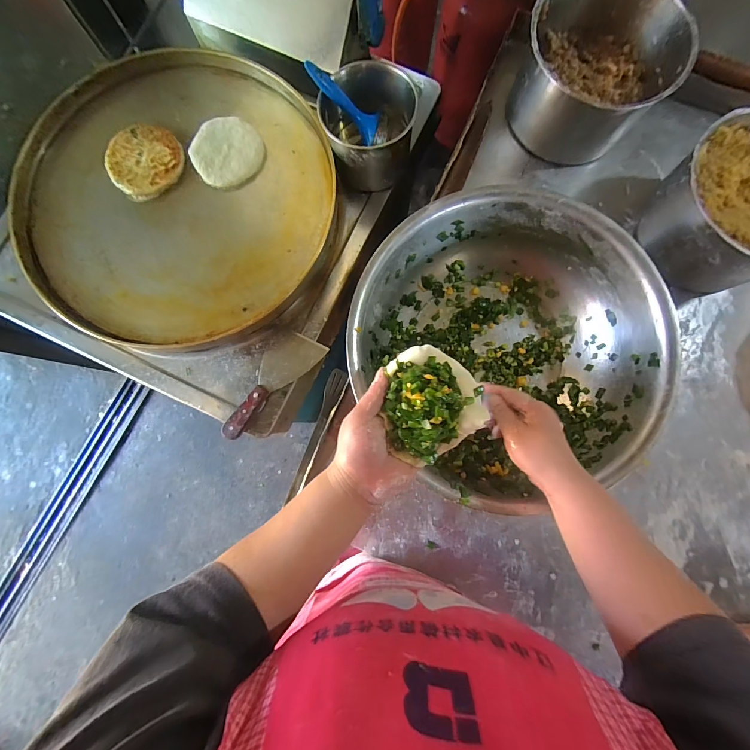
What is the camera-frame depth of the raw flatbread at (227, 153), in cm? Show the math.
Edges: (187, 152), (265, 152)
Actual size across the line of sight ≈ 13.4 cm
Size in pixels = 265 − 187 = 78 px
Focal length ≈ 350 px
Distance = focal length × actual size ÷ size in pixels = 350 × 13.4 ÷ 78 = 60.1 cm
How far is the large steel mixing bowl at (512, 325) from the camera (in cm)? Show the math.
Edges: (345, 352), (680, 352)
Actual size across the line of sight ≈ 44.8 cm
Size in pixels = 680 − 345 = 335 px
Distance = focal length × actual size ÷ size in pixels = 350 × 44.8 ÷ 335 = 46.8 cm
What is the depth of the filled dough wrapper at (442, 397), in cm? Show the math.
Edges: (426, 345), (426, 464)
Actual size across the line of sight ≈ 11.5 cm
Size in pixels = 464 − 345 = 119 px
Distance = focal length × actual size ÷ size in pixels = 350 × 11.5 ÷ 119 = 33.8 cm
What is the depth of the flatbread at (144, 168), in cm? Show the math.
Edges: (103, 161), (185, 161)
Actual size across the line of sight ≈ 14.0 cm
Size in pixels = 185 − 103 = 82 px
Distance = focal length × actual size ÷ size in pixels = 350 × 14.0 ÷ 82 = 59.8 cm
